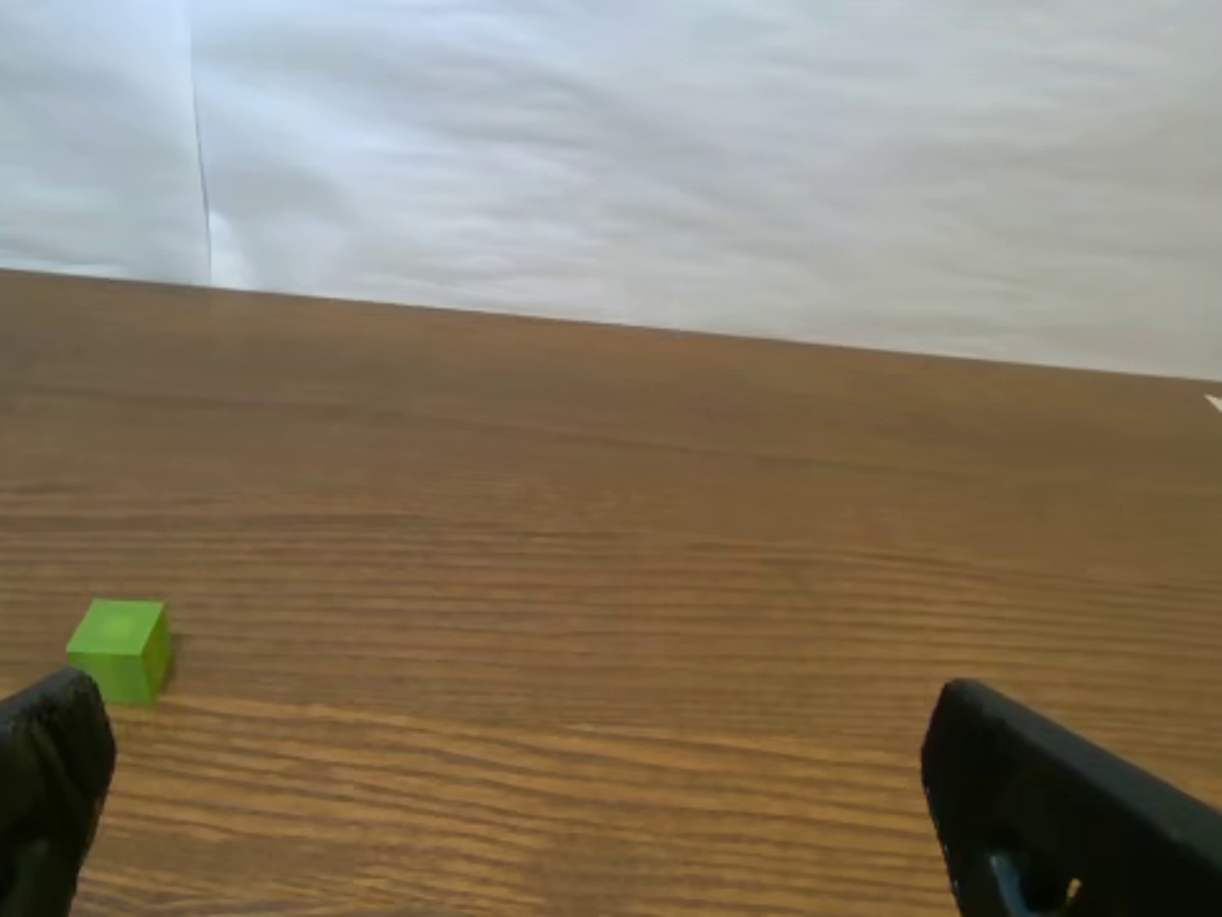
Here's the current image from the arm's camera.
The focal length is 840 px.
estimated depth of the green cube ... 30 centimetres
